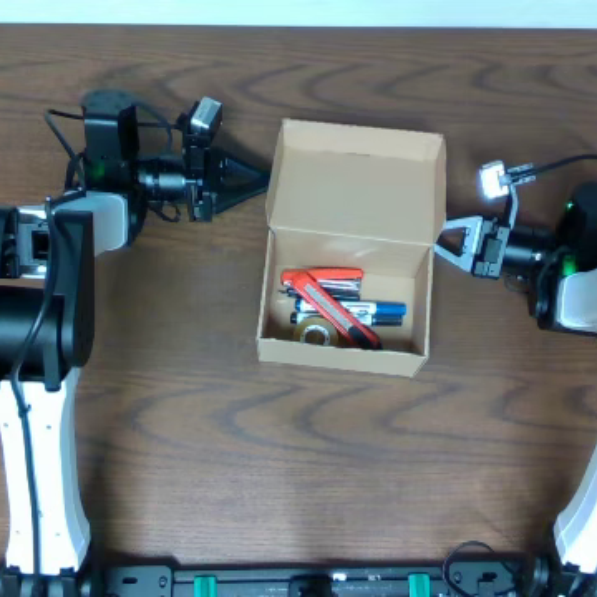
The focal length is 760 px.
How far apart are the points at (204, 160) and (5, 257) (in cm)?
31.2
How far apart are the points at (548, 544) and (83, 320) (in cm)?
48.1
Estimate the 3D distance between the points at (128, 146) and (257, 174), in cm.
15.3
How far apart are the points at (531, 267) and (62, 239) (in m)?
0.53
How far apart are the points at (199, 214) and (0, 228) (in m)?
0.34
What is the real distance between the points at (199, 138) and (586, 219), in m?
0.43
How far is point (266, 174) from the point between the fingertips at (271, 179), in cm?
0.9
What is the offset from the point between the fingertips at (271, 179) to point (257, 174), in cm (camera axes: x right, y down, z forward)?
-1.5, -0.5, -0.6
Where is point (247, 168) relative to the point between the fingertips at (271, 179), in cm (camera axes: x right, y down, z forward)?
-2.7, -1.2, -0.9
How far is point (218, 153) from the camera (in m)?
0.88
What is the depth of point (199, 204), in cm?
87.8
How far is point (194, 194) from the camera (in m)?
0.87
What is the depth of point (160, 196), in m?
0.87
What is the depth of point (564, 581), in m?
0.68
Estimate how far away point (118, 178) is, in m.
0.83
